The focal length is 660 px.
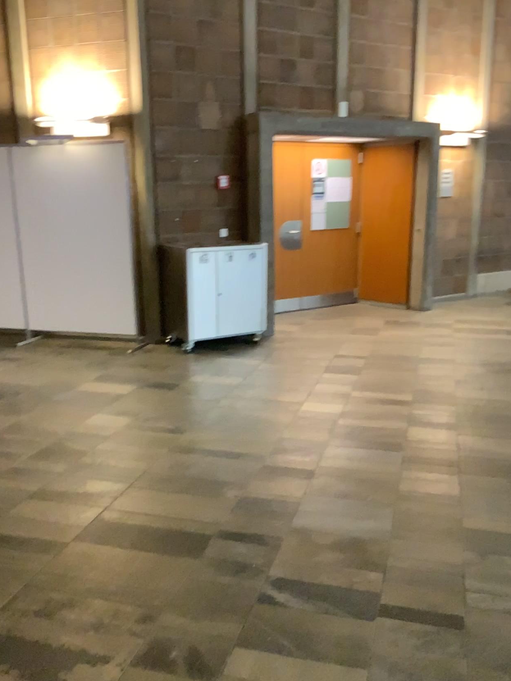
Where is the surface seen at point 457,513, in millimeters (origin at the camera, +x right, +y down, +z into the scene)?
(958, 827, 3115)

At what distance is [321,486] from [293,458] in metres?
0.39

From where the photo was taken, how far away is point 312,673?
6.82ft

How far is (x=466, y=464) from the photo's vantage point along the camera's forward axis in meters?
3.69

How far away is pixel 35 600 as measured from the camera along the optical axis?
8.11ft

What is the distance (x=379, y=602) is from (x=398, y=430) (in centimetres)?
188

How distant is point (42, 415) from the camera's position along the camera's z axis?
4559 mm

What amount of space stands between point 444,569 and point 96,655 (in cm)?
139

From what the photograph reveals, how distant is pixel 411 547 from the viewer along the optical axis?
9.24 feet

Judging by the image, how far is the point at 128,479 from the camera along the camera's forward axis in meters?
3.52

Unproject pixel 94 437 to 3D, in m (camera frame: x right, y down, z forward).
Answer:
(-1.03, 0.62, 4.15)

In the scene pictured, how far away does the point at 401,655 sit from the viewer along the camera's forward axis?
7.08 ft

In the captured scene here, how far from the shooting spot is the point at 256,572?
265cm

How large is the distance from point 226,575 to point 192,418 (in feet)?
6.30

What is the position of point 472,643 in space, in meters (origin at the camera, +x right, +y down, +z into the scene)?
(0.74, 1.03, 2.21)

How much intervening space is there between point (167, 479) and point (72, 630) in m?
1.27

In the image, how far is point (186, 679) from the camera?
206cm
